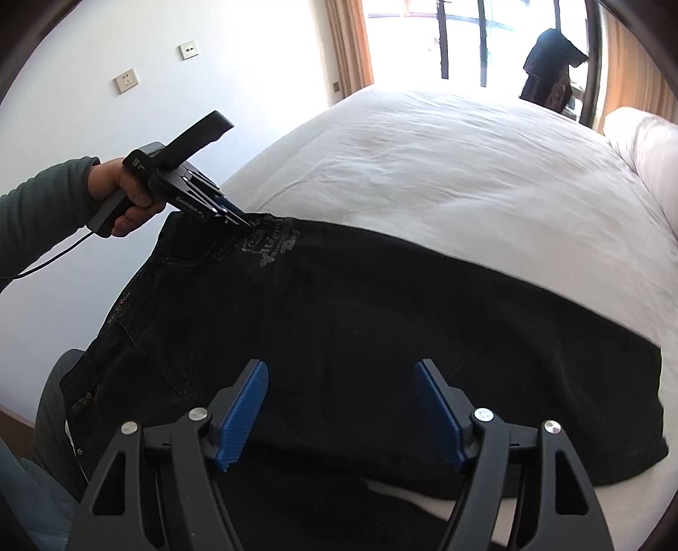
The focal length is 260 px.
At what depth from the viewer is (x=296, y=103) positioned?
1.256m

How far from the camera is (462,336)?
185mm

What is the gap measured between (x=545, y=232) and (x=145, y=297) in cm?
48.1

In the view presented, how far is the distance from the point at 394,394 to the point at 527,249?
20.9 centimetres

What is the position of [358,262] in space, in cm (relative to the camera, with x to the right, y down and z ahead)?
(1.7, -2.7, 23.3)

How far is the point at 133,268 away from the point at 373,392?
1.011 meters

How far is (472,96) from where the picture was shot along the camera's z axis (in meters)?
0.587

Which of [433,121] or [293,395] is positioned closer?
[293,395]

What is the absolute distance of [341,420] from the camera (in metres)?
0.160

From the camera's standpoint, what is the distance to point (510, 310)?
0.619 ft

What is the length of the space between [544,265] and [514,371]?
0.129 metres

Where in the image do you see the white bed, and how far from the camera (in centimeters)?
[466, 169], 31.4 centimeters

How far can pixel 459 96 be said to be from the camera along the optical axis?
580 millimetres

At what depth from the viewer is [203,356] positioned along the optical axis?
19.7 cm

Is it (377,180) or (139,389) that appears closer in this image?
(139,389)

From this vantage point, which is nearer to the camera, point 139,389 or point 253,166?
point 139,389

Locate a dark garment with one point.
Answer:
(551, 63)

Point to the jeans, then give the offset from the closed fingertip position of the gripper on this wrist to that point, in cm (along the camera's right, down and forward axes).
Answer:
(381, 318), offset (3.2, -1.6, 7.4)

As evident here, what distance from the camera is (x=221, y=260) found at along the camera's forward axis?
0.260 meters

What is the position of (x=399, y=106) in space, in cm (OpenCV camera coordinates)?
(14.5, -44.6, 50.0)
